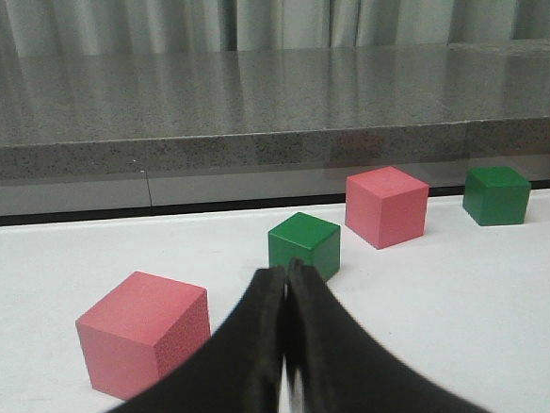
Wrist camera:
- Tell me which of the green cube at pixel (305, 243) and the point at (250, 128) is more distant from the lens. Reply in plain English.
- The point at (250, 128).
